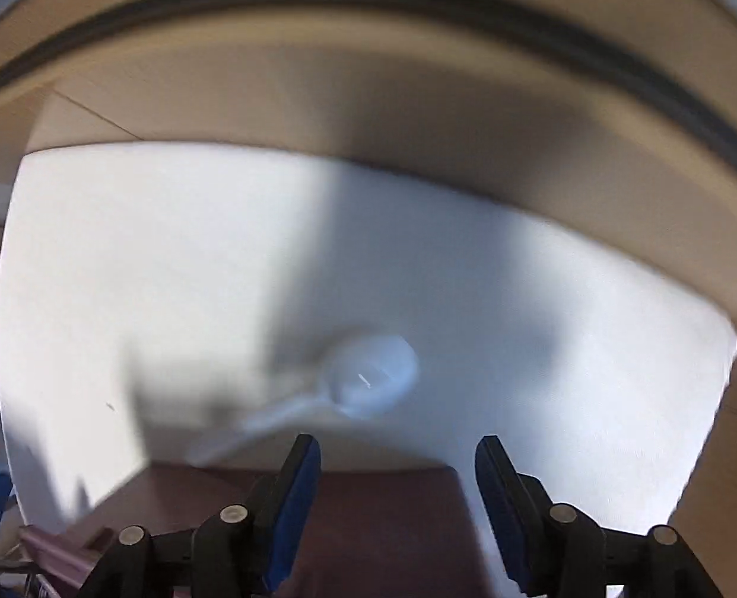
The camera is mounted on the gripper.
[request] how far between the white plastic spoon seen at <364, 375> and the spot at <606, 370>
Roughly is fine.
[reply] 117mm
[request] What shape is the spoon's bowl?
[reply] oval
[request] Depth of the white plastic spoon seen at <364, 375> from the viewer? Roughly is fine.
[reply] 159mm
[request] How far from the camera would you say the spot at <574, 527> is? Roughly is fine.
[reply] 60mm
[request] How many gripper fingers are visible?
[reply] two
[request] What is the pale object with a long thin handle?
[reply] spoon
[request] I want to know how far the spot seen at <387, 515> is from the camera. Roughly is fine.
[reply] 117mm
